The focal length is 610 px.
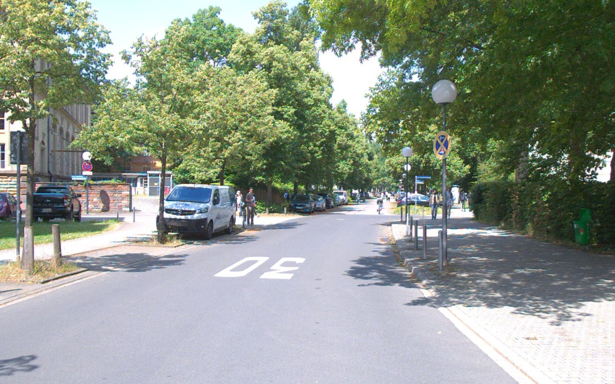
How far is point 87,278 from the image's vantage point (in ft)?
36.7

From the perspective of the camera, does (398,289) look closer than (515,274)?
Yes

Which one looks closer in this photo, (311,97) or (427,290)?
(427,290)

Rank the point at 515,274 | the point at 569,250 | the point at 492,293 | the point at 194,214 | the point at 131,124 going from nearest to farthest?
the point at 492,293
the point at 515,274
the point at 569,250
the point at 131,124
the point at 194,214

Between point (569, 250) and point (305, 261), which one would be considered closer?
point (305, 261)

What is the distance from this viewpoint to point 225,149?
25.8 meters

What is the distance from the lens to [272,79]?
42912 mm

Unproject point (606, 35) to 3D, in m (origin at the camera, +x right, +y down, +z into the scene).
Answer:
(4.76, -2.38, 9.68)

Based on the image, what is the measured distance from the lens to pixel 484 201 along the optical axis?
109 ft

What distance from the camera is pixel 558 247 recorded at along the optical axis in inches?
643

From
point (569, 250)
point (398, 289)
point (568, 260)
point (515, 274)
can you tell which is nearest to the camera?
point (398, 289)

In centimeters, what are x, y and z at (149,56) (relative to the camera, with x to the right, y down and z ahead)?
(-483, -396, 1855)

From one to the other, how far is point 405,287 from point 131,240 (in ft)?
38.3

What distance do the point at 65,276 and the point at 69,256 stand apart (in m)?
3.70

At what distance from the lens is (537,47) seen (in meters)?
10.0

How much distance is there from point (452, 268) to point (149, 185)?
63.7 meters

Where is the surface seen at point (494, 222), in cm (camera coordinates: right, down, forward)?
(892, 137, 2888)

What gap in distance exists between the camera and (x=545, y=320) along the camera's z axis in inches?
294

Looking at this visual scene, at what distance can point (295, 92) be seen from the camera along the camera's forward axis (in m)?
45.5

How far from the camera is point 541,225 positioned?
21764mm

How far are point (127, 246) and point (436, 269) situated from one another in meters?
9.74

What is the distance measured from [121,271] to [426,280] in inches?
237

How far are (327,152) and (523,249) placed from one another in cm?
3911
